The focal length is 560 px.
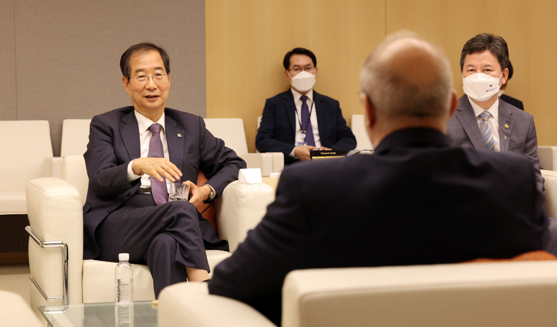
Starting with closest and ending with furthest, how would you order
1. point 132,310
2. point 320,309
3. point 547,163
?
point 320,309
point 132,310
point 547,163

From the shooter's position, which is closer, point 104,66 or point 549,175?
point 549,175

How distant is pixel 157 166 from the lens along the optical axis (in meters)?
2.61

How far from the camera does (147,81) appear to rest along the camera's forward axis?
3006 mm

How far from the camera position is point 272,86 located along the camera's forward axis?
233 inches

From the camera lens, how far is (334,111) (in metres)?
5.57

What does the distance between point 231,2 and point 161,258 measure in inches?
154

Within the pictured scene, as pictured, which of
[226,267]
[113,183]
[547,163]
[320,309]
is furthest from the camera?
[547,163]

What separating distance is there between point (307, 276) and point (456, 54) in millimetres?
5995

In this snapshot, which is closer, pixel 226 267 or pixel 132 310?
pixel 226 267

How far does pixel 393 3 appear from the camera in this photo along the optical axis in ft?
20.5

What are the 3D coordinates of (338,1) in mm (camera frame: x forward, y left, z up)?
(6070, -647, 1748)

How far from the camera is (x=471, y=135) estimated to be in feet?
10.3

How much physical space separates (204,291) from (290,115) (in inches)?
171

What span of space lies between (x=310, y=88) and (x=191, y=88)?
1189 millimetres

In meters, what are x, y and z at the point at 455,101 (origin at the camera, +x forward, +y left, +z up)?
(1.16, -0.36, 0.13)

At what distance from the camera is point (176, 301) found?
1109 millimetres

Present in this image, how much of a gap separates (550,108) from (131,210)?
5.36 metres

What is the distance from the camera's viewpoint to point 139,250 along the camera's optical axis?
2.54m

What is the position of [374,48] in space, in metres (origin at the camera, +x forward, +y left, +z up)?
(1.14, -0.19, 0.23)

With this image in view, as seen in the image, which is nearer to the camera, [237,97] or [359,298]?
[359,298]

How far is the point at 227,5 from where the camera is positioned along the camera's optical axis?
575cm

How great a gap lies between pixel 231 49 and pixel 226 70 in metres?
0.23
